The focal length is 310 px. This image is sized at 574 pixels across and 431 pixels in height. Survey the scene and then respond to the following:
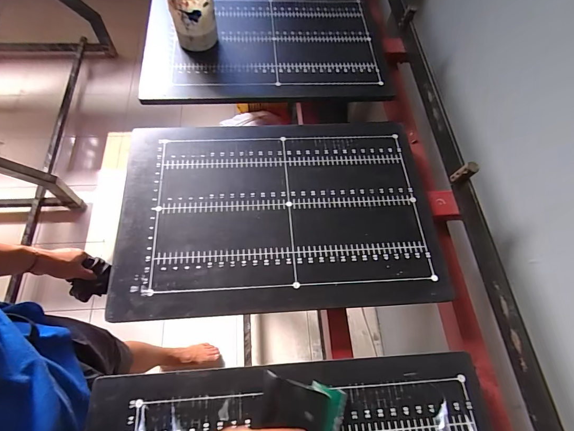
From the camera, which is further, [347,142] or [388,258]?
[347,142]

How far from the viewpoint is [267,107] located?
5.196 feet

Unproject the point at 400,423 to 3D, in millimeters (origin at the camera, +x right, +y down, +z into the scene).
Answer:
(170, 313, 465)

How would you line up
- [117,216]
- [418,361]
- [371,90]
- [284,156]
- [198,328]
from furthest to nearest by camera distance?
[117,216] > [198,328] > [371,90] > [284,156] > [418,361]

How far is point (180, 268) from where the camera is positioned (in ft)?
1.772

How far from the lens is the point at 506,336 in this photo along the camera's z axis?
1.757ft

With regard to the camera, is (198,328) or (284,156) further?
(198,328)

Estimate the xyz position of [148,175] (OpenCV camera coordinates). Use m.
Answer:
(-0.284, -0.081, 0.622)

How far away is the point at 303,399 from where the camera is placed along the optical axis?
441 mm

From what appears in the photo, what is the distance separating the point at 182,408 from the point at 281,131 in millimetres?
547

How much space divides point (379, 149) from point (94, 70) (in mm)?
2267

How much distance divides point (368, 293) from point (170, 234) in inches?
14.68

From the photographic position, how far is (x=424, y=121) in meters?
0.767

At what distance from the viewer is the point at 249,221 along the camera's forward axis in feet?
1.916

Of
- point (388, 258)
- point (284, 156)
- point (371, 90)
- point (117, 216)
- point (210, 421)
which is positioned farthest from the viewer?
point (117, 216)

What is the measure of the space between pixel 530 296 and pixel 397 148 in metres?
0.421

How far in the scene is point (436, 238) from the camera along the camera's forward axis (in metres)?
0.619

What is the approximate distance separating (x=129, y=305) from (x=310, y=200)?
37.7 centimetres

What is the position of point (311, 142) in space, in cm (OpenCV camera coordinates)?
(5.3, -16.2, 69.4)

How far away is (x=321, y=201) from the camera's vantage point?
0.622 metres

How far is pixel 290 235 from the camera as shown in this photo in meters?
0.579

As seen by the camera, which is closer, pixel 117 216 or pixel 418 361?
pixel 418 361

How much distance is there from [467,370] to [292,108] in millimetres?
1344
